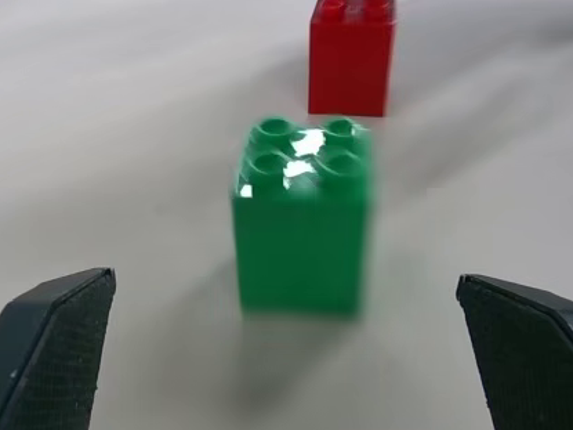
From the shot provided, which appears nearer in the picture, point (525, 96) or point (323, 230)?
point (323, 230)

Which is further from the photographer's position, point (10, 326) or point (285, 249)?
point (285, 249)

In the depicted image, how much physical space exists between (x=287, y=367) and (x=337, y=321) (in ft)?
0.069

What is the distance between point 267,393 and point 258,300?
2.7cm

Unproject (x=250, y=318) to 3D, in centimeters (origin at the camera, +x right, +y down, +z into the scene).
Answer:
(-1.0, 3.0, 15.4)

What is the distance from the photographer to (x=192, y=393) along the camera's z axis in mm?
132

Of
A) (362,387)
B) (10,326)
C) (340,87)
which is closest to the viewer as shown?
(10,326)

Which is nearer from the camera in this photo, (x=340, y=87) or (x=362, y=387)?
(x=362, y=387)

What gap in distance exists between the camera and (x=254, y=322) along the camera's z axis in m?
0.152

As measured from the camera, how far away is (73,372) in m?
0.076

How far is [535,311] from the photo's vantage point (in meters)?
0.080

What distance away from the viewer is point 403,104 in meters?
0.263

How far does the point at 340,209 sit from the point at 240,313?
0.148ft

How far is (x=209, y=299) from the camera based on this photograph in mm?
160

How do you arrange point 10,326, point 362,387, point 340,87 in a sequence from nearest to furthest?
point 10,326
point 362,387
point 340,87

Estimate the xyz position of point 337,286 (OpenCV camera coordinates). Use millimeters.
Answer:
(13, 19, 146)

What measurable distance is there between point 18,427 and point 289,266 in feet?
0.300

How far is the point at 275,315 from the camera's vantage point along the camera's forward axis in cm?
15.4

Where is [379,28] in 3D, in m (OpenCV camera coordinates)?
(0.036, -0.073, 0.223)

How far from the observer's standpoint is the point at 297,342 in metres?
0.147

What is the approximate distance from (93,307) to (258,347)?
6.5 centimetres

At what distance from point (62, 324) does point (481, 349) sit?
69mm

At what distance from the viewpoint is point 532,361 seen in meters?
0.079
